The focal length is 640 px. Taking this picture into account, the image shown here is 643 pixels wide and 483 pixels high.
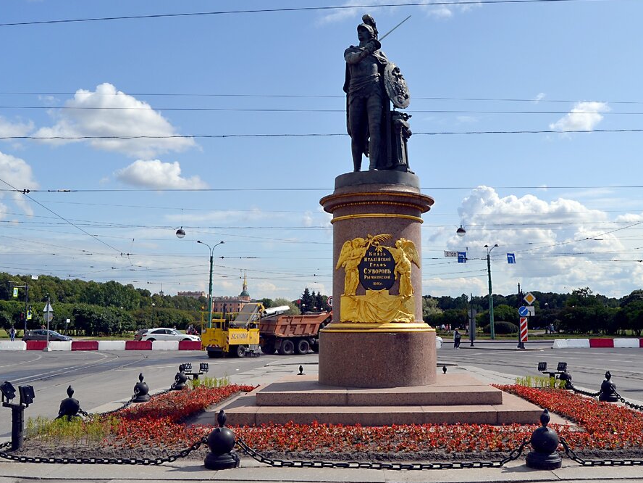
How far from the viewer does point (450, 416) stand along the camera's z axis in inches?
367

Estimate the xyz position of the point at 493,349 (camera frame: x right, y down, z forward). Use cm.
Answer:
(1151, 724, 4246)

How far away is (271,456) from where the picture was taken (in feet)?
26.4

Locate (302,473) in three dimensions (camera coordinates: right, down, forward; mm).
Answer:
(-214, 2651, 7393)

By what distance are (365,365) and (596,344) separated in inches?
1514

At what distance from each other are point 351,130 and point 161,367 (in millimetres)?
18374

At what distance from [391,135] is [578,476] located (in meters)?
7.59

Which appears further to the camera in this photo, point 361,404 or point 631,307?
point 631,307

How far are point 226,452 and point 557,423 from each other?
527 centimetres

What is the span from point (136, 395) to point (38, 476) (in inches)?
261

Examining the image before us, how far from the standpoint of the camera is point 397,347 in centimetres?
1083

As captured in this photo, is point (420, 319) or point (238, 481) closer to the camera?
point (238, 481)

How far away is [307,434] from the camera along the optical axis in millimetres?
8612

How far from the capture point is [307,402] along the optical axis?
1012 cm

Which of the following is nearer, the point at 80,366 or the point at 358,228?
the point at 358,228

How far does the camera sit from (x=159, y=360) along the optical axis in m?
33.1

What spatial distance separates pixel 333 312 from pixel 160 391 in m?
7.11

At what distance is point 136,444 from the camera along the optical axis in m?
8.85

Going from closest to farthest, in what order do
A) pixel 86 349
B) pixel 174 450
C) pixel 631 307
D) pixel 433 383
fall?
pixel 174 450
pixel 433 383
pixel 86 349
pixel 631 307

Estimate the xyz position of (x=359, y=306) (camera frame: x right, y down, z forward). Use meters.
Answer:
(0.67, 1.13, 11.23)

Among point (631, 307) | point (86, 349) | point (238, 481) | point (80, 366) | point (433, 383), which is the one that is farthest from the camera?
point (631, 307)

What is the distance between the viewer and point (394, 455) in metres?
7.94

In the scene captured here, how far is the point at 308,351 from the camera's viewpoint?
38.5 m
